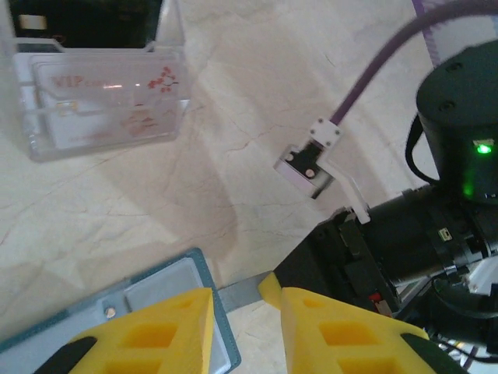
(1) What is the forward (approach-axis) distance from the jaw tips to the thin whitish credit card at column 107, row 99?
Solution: 14 centimeters
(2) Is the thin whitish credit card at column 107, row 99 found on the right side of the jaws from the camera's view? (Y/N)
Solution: N
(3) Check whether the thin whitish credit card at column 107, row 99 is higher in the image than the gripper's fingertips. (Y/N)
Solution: Y
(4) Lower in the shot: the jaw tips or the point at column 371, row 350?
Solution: the point at column 371, row 350
